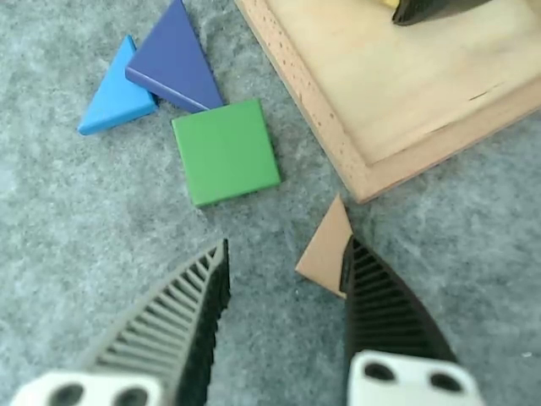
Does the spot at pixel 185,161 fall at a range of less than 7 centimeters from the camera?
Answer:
No.
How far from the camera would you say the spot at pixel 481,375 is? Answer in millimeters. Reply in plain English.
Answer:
The camera is separated from the spot at pixel 481,375 by 131 millimeters.
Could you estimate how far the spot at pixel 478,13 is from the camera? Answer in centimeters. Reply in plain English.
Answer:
The spot at pixel 478,13 has a depth from the camera of 14.5 centimeters.
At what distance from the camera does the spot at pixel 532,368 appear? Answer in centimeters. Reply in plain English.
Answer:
The estimated depth of the spot at pixel 532,368 from the camera is 13.1 centimeters.
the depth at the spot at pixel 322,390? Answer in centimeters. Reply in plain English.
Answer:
The spot at pixel 322,390 sits 13.4 centimeters from the camera.
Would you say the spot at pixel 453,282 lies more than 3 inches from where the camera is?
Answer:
Yes.
